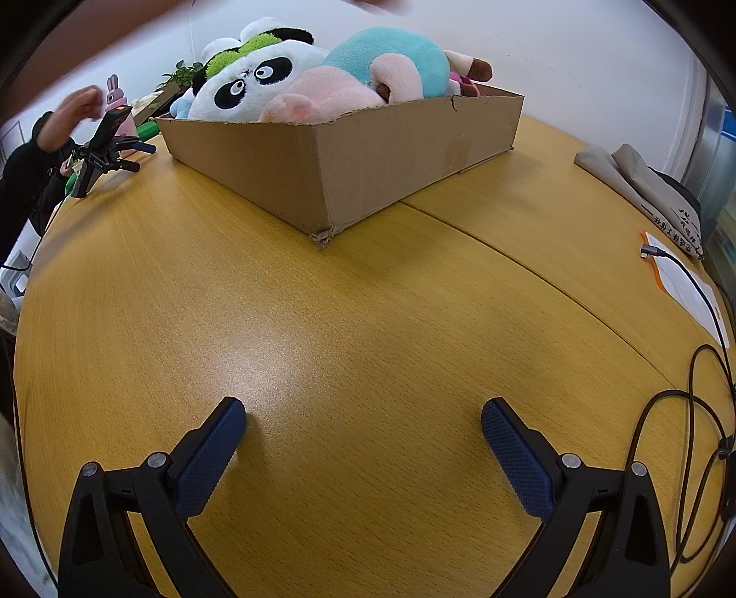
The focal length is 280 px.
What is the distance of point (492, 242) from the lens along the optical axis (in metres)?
0.196

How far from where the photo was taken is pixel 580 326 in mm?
149

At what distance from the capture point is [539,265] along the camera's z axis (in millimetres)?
183

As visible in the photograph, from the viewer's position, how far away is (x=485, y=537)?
86mm

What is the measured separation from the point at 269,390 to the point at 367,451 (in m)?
0.055

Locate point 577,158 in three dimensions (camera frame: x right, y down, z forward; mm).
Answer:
(381, -285, 335)

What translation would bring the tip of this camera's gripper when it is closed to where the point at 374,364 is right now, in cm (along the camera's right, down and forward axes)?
(0.4, -1.4, 1.0)

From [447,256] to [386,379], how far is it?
0.326 feet

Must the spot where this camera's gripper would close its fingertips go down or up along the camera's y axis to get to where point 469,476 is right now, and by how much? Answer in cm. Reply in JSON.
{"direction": "down", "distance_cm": 3.2}

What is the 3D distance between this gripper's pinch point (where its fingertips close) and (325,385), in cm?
1.9

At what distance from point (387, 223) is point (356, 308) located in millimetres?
85

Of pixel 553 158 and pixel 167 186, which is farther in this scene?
pixel 553 158

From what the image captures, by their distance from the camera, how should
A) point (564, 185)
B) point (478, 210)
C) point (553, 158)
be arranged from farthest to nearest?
point (553, 158) > point (564, 185) > point (478, 210)

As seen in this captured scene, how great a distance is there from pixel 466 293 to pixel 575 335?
0.080 meters

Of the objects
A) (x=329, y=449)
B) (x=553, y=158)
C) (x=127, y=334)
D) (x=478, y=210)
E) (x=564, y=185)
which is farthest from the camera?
(x=553, y=158)

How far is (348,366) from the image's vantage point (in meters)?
0.138

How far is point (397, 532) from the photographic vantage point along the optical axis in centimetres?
9.1

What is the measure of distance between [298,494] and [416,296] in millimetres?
122

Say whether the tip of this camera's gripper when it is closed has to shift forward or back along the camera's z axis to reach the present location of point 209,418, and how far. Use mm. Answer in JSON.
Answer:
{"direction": "back", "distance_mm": 37}

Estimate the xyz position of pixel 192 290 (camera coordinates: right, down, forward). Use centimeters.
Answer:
(-11.8, -1.9, 17.0)

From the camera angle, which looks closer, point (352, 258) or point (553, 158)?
point (352, 258)

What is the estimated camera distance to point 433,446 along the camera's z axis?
4.48 inches

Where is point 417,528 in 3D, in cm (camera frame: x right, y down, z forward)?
(2.2, 8.6, 9.2)

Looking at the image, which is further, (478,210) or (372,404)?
(478,210)

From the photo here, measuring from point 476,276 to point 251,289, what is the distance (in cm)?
14.5

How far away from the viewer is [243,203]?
9.26 inches

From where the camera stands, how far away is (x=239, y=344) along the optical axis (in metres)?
0.146
